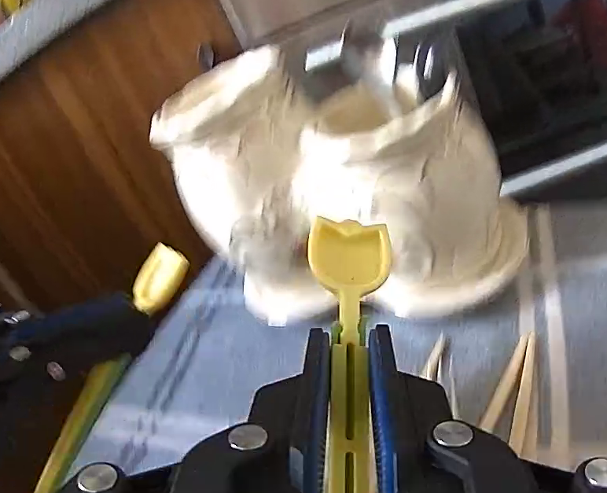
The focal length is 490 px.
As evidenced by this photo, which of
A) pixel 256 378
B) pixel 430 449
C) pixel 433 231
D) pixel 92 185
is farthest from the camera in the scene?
pixel 92 185

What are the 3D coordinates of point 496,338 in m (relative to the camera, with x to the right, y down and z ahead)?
(0.100, 0.049, 0.235)

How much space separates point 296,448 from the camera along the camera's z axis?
8.0cm

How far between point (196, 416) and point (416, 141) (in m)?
0.211

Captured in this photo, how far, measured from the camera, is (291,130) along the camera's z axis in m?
0.241

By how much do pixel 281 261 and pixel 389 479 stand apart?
20.0 centimetres

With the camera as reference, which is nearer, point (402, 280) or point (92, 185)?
point (402, 280)

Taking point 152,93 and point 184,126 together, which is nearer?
point 184,126

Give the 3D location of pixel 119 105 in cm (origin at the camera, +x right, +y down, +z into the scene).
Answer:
(-20.4, -15.1, 48.8)

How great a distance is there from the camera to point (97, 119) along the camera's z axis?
495 millimetres

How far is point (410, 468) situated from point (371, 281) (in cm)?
6.9

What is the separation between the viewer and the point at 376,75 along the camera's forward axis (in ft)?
0.809

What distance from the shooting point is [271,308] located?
0.304 metres

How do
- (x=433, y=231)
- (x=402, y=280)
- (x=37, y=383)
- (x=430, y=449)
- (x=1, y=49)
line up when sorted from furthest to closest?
(x=1, y=49)
(x=402, y=280)
(x=433, y=231)
(x=37, y=383)
(x=430, y=449)

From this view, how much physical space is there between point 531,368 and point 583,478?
16.1 cm

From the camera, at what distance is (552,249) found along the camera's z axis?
26.1 cm

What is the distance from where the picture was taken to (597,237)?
24.9 centimetres

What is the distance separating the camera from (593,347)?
200mm

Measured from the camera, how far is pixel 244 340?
325mm

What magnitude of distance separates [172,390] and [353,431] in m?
0.245

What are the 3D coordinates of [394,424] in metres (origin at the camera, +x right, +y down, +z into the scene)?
(0.016, 0.033, 0.083)

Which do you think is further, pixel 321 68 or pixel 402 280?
pixel 321 68

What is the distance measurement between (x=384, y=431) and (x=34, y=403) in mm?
113
